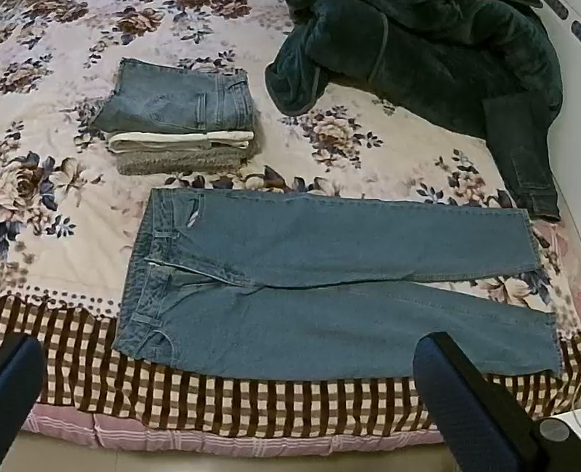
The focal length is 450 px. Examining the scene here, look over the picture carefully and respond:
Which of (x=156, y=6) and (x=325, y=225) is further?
(x=156, y=6)

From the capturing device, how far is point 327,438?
0.697m

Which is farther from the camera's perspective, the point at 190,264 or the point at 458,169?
the point at 458,169

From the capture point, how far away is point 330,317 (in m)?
0.776

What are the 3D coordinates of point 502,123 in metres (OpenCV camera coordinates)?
(0.559, -0.278, 1.038)

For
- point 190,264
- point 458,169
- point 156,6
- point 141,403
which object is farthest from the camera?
point 156,6

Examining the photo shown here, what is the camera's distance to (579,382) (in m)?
0.754

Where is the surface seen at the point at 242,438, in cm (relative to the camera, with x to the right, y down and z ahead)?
(-7.0, 33.7, 68.0)

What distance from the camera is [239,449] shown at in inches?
27.69

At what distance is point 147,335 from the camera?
713mm

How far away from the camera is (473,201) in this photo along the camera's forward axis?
0.968 metres

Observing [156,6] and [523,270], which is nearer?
[523,270]

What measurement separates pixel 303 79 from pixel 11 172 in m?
0.759

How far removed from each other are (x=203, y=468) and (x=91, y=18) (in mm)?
1437

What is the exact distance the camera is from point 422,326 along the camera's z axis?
785 mm

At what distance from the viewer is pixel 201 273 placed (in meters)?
0.791

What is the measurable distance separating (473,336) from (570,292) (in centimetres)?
32.0

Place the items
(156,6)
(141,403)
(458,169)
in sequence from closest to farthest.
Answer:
(141,403)
(458,169)
(156,6)

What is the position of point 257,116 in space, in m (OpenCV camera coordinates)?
(-0.079, -0.293, 1.057)

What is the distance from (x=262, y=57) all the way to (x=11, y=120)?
721mm

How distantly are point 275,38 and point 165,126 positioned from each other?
0.609 metres

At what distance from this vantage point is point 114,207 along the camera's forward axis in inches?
33.75

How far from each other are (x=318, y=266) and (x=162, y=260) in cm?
28.9
